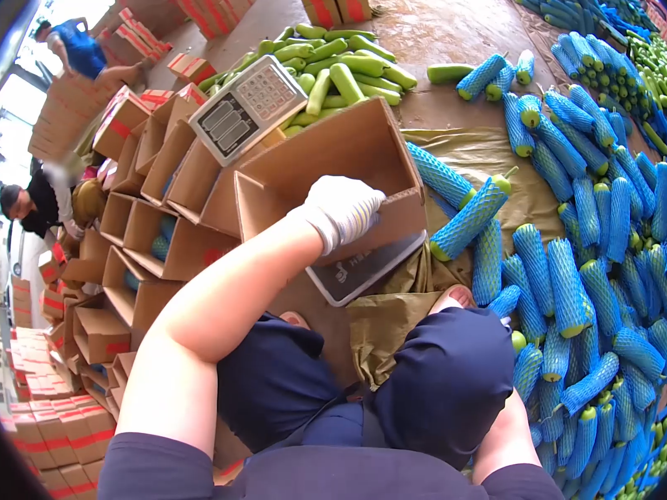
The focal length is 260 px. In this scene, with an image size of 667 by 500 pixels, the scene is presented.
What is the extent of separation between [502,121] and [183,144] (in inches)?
43.33

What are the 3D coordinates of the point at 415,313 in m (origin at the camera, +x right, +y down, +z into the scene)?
(0.197, 0.154, 0.586)

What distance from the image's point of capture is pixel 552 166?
52.1 cm

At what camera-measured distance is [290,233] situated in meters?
0.25

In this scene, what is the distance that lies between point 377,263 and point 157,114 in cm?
97.9

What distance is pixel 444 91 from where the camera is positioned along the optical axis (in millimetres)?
698

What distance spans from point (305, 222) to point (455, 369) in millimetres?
210

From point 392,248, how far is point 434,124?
0.44 meters

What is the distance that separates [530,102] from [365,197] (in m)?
0.67

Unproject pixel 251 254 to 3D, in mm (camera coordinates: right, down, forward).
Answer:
(-77, 5, 231)

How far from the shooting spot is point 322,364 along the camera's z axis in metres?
0.42

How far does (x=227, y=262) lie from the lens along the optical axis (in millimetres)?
223

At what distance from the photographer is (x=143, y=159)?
757 millimetres

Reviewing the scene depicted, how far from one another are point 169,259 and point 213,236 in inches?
5.35

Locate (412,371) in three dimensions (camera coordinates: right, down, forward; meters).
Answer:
(0.089, 0.141, 0.263)

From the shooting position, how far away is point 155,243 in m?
0.71

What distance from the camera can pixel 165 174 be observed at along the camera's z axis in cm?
71.9

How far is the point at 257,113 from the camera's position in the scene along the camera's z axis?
46.5cm
